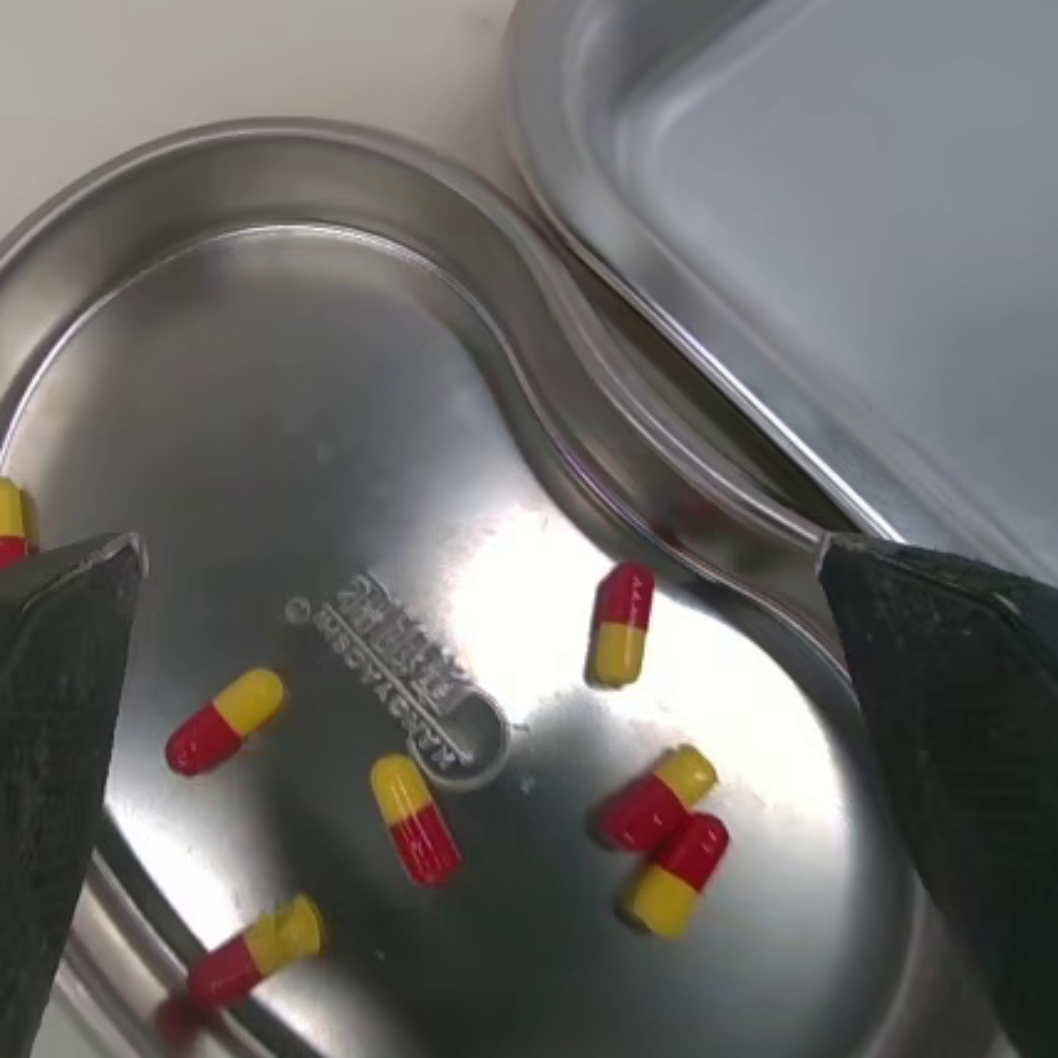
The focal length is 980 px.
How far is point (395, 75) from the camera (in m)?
0.194
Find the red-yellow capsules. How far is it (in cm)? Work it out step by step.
Pixel: (415, 821)
Endpoints: (382, 756), (441, 879)
Apparent size = √((441 - 382)² + (879 - 756)²) = 136 px
Real size ≈ 2.0 cm
Depth = focal length · real size / apparent size = 980 · 2.0 / 136 = 14.4 cm
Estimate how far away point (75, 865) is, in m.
0.080
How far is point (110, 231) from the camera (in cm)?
17.4
